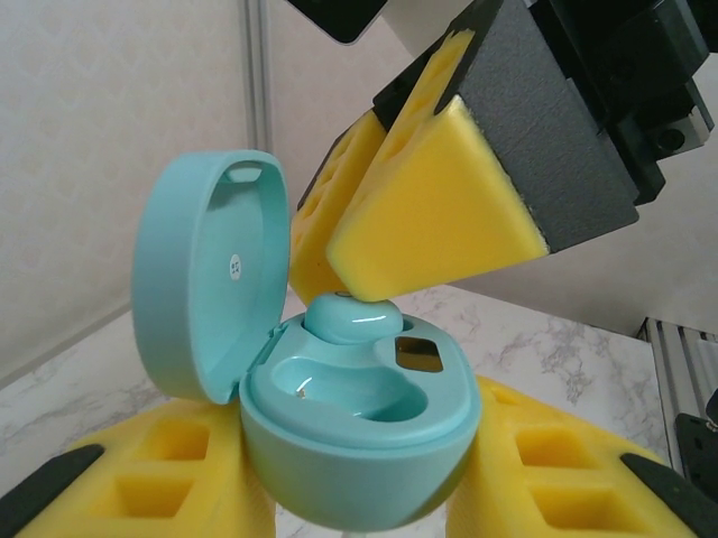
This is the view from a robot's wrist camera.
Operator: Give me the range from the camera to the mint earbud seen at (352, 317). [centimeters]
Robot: 8.8 centimeters
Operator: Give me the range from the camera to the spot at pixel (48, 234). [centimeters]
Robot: 53.5 centimeters
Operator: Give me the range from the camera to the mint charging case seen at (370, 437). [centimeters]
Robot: 5.5 centimeters
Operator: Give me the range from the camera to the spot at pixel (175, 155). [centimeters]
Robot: 68.3 centimeters
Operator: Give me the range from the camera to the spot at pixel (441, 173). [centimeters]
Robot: 7.9 centimeters
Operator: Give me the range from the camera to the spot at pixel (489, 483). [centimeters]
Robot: 5.5 centimeters
